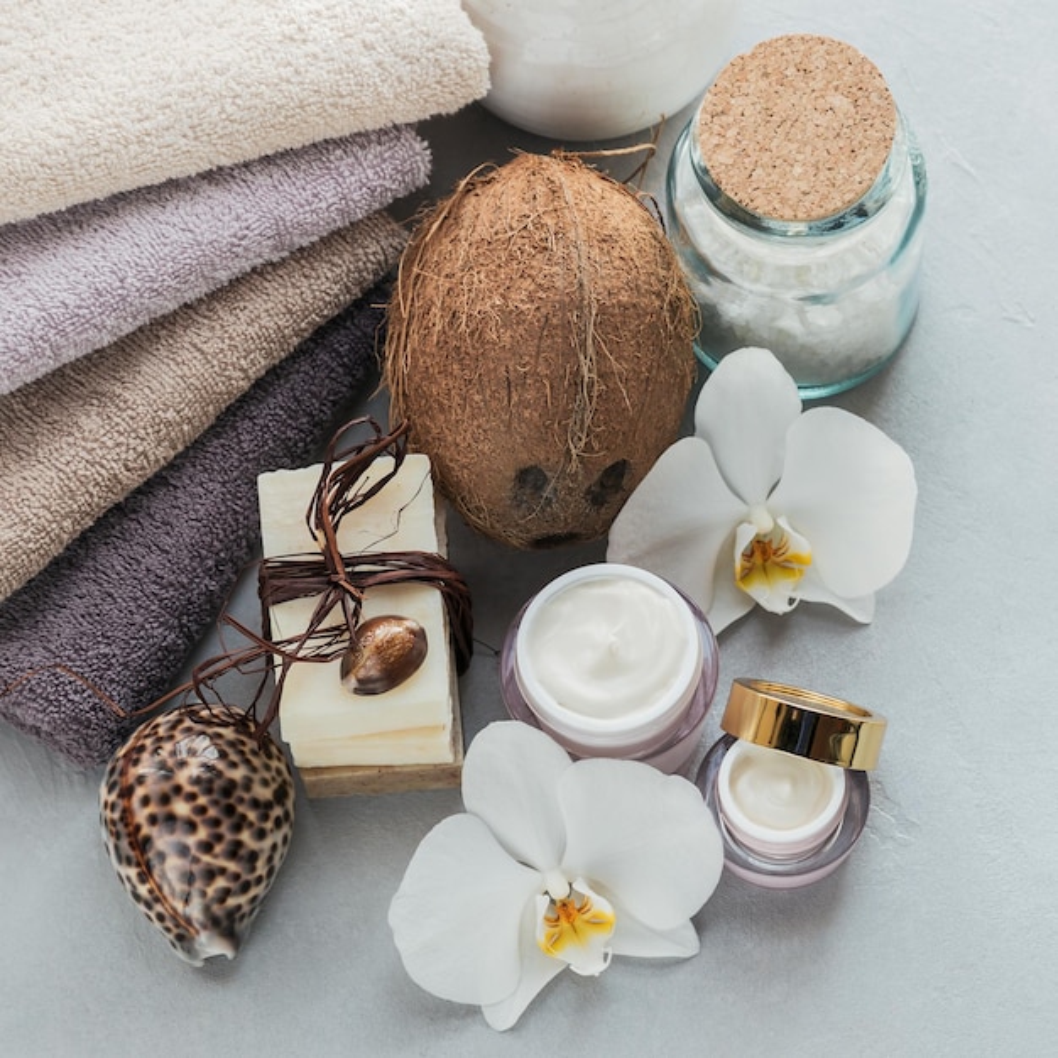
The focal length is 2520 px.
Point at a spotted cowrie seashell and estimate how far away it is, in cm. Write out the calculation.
Pixel: (198, 823)
Opposite edges: (195, 705), (201, 962)
Apparent size = √((201 − 195)² + (962 − 705)²) = 257 px
Actual size ≈ 7.8 cm
Distance = focal length × actual size / apparent size = 2520 × 7.8 / 257 = 76.5 cm
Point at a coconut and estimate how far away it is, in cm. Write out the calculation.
Pixel: (539, 347)
Opposite edges: (539, 158), (539, 546)
Apparent size = 546 − 158 = 388 px
Actual size ≈ 11.7 cm
Distance = focal length × actual size / apparent size = 2520 × 11.7 / 388 = 76.0 cm
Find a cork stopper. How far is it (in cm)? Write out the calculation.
Pixel: (796, 127)
Opposite edges: (703, 159), (891, 95)
Apparent size = √((891 − 703)² + (159 − 95)²) = 199 px
Actual size ≈ 6.0 cm
Distance = focal length × actual size / apparent size = 2520 × 6.0 / 199 = 76.0 cm
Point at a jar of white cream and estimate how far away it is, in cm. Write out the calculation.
Pixel: (612, 666)
Opposite edges: (512, 622), (708, 707)
Apparent size = √((708 − 512)² + (707 − 622)²) = 214 px
Actual size ≈ 6.4 cm
Distance = focal length × actual size / apparent size = 2520 × 6.4 / 214 = 75.4 cm
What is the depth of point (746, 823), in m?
0.760
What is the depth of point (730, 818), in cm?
76.3
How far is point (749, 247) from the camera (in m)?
0.785
